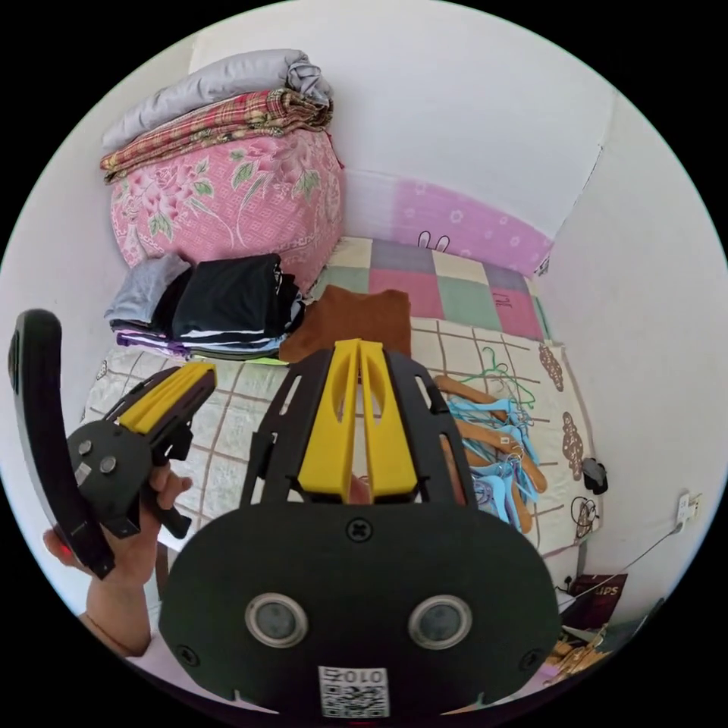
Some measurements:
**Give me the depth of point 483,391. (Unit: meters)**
The depth is 0.622 m.

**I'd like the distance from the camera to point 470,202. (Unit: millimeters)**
Roughly 733 mm.

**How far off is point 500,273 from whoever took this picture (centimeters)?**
The depth is 95.8 cm.

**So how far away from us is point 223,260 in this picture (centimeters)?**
That's 43.8 cm.

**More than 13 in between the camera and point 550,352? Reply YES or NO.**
YES.

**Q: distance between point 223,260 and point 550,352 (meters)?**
It's about 1.311 m.

